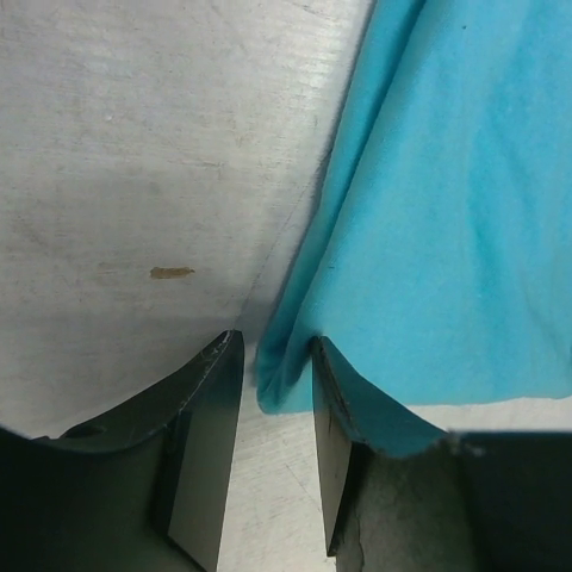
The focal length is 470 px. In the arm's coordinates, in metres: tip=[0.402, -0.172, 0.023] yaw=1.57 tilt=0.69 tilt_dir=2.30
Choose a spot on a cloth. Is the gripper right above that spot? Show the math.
Cloth: at (498, 190)
Where the gripper would land: (263, 334)
Gap right in the picture ~ 0.093 m
Gap up in the picture ~ 0.040 m
Picture right, in the arm's axes = (cos(yaw), sin(yaw)) = (cos(1.57), sin(1.57)) = (0.001, 1.000)
Picture up, in the arm's axes = (-sin(yaw), cos(yaw)) = (-1.000, 0.001)
Move = gap right * picture right + gap up * picture up = 0.093 * (0.001, 1.000) + 0.040 * (-1.000, 0.001) = (-0.040, 0.093) m
Target = tip + move = (0.402, -0.172) + (-0.040, 0.093) = (0.362, -0.079) m
Length of the move = sqrt((-0.040)**2 + 0.093**2) = 0.101 m
Lined up (within 0.02 m)? 0.101 >= 0.02, so no
